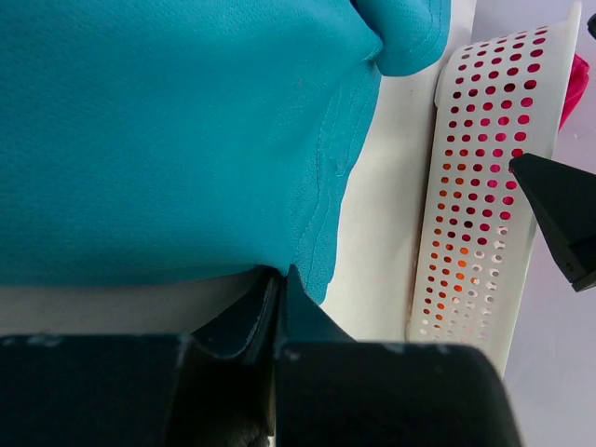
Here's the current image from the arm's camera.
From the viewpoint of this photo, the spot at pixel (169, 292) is 11.1 centimeters away.
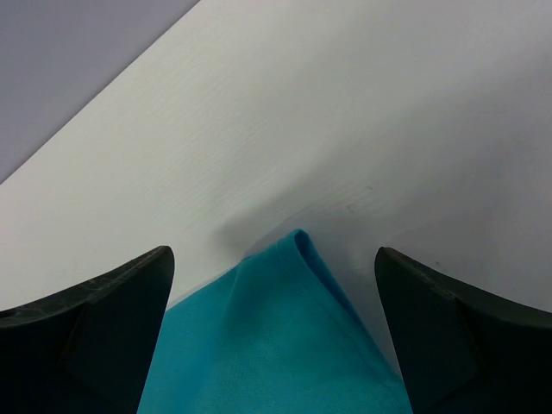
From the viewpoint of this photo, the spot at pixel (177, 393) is 17.9 centimeters away.
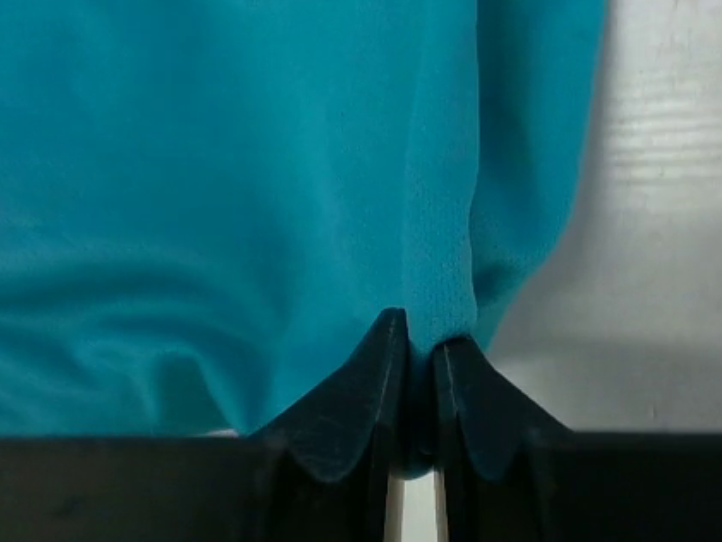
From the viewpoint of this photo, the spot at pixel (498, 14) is 16.9 centimeters away.
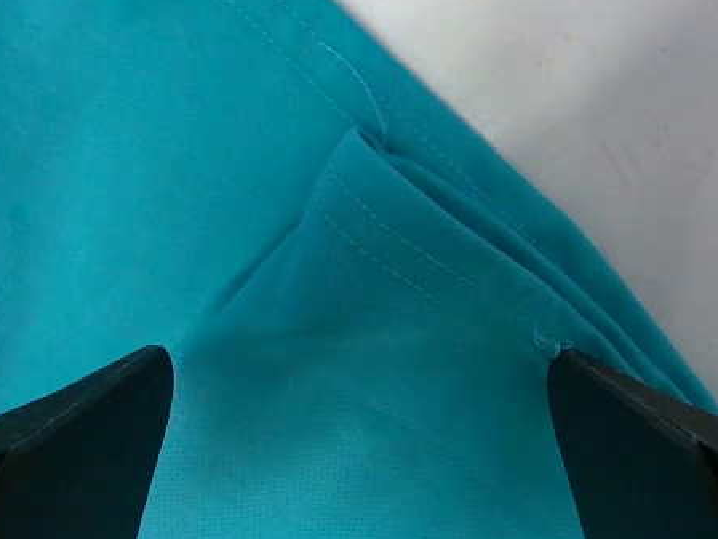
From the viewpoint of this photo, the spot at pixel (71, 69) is 16.6 centimeters away.
